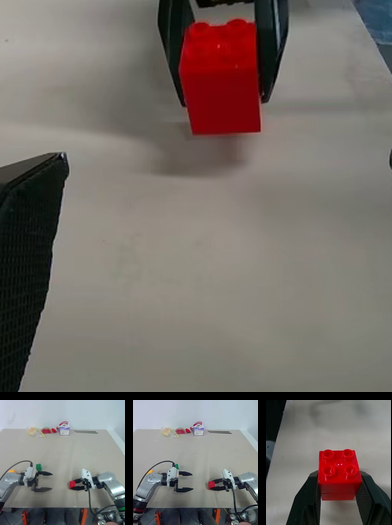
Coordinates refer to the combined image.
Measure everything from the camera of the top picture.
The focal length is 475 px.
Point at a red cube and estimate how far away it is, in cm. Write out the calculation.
Pixel: (222, 75)
Endpoints: (216, 25), (222, 134)
Size in pixels = √((222 − 216)² + (134 − 25)²) = 109 px
Actual size ≈ 4.5 cm
Depth = focal length × actual size / size in pixels = 475 × 4.5 / 109 = 19.6 cm
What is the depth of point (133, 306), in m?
0.164
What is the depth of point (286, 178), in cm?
20.5
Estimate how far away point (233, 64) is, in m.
0.183
